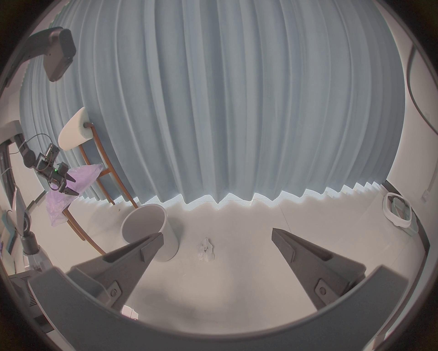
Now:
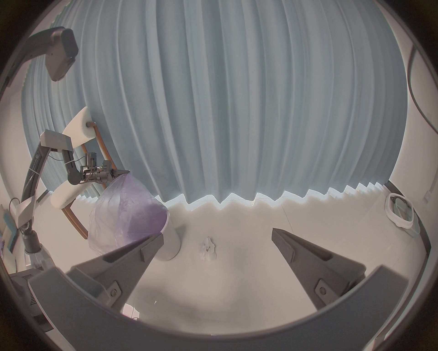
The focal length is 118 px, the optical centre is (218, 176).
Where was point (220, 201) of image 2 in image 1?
[217, 202]
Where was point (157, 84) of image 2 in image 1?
[155, 85]
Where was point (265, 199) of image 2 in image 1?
[263, 199]
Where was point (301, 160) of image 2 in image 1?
[298, 161]
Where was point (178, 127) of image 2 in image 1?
[176, 128]
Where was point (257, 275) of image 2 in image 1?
[255, 275]
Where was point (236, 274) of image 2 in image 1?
[234, 274]
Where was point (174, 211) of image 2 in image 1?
[172, 211]
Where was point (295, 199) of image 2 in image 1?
[292, 199]
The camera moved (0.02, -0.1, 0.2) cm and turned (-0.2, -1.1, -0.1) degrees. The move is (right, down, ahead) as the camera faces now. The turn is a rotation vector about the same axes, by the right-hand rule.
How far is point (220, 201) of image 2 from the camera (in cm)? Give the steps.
Match in image 1: (217, 202)
Lens distortion: small
Without the rotation = (217, 202) rotated by (0.2, 1.1, 0.1) degrees = (219, 202)
Disparity in x = 219 - 220 = -1 px, too small to triangulate
Estimated depth ~ 85.9 cm
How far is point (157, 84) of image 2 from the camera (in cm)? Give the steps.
Match in image 1: (155, 85)
Lens distortion: too large to triangulate
Estimated depth ~ 41.3 cm
